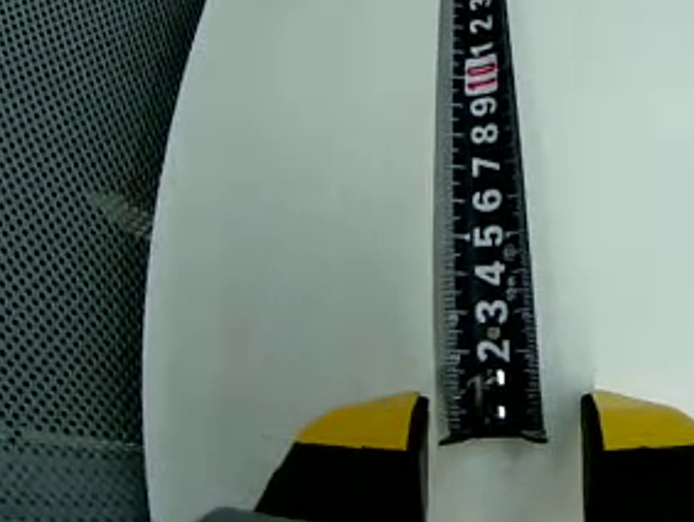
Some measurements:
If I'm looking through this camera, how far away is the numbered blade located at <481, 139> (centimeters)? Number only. 14.2
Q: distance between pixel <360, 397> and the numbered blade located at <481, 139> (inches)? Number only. 3.3
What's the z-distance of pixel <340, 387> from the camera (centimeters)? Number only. 15.2
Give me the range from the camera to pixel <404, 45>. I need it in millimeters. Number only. 169
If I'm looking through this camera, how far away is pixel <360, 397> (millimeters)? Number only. 150
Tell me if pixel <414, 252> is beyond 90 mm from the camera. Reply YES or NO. YES
